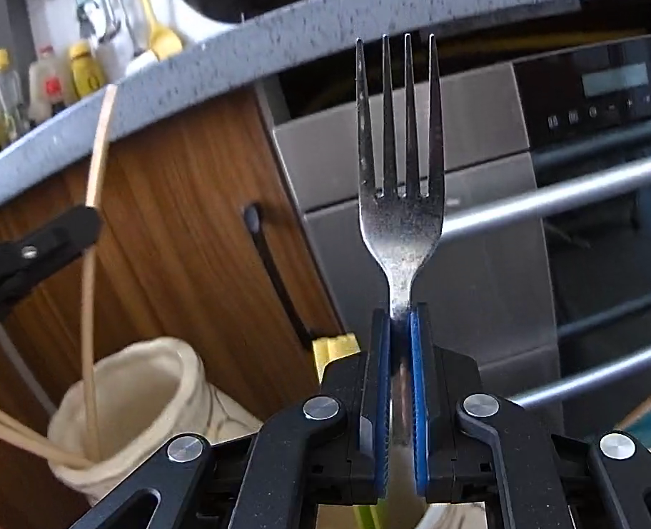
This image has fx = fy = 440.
> The metal fork @ <402, 227> from the steel oven @ <616, 184>, distance, in centimeters? Return JSON.
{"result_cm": 26.0}
> For this image, determine the depth of the steel oven @ <616, 184>. (in centimeters) Return JSON.
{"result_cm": 28.3}
> Of the metal fork @ <402, 227> and the point at <595, 223>, which sits deeper in the scene? Return JSON.
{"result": "point at <595, 223>"}
> How distant is the point at <346, 180> from the point at <617, 56>, in centimeters? Return JSON.
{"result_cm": 25.8}
